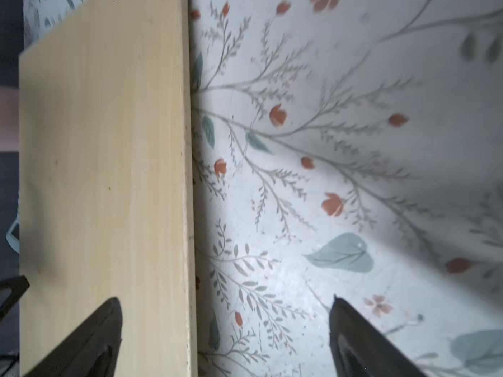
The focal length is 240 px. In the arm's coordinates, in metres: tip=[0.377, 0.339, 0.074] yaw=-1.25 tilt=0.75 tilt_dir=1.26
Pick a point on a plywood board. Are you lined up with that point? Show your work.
Plywood board: pixel (106, 157)
Going straight down, the gripper lands at: (292, 262)
Offset right in the picture ≈ -0.159 m
Offset up in the picture ≈ 0.059 m
Picture right, in the arm's axes = (cos(yaw), sin(yaw)) = (cos(-1.25), sin(-1.25)) = (0.315, -0.949)
Picture up, in the arm's axes = (-sin(yaw), cos(yaw)) = (0.949, 0.315)
Move = offset right × picture right + offset up × picture up = -0.159 × (0.315, -0.949) + 0.059 × (0.949, 0.315) = (0.006, 0.169) m
Goal = tip + move = (0.377, 0.339) + (0.006, 0.169) = (0.383, 0.508) m
Distance to move = √(0.006² + 0.169²) = 0.169 m
Lined up (within 0.02 m)? 0.169 ≥ 0.02, so no
